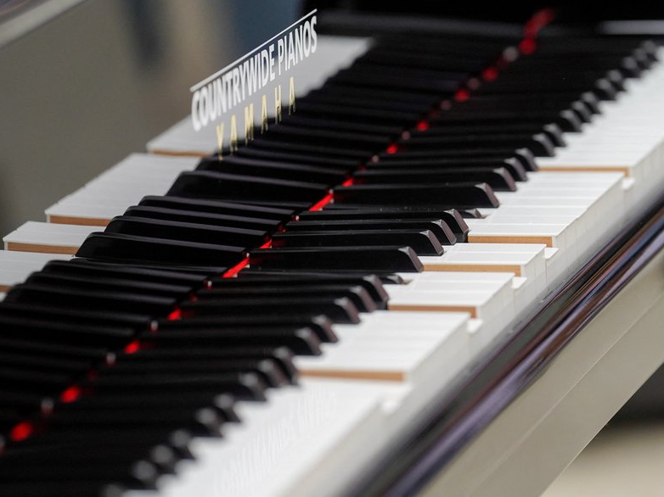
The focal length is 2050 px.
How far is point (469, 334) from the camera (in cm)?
103.2
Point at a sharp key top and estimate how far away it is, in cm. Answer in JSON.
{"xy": [239, 338], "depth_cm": 99.8}
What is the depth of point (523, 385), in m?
1.044
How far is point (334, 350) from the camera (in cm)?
99.3
